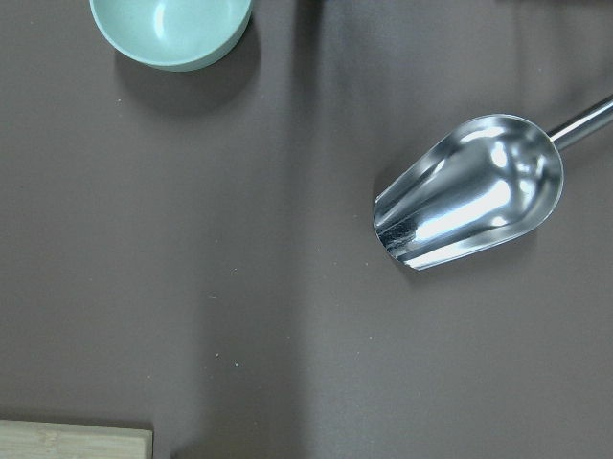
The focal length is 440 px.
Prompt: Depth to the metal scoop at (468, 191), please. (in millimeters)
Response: 358 millimeters or so.

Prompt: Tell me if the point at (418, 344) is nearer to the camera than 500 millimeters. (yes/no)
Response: yes

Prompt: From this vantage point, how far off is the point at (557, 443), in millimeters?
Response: Approximately 366 millimeters.

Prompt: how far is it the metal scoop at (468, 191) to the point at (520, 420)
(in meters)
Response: Approximately 0.196 meters.

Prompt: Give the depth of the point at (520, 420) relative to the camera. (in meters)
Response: Looks like 0.369 meters.

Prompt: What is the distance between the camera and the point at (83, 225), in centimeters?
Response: Approximately 40.3 centimeters.

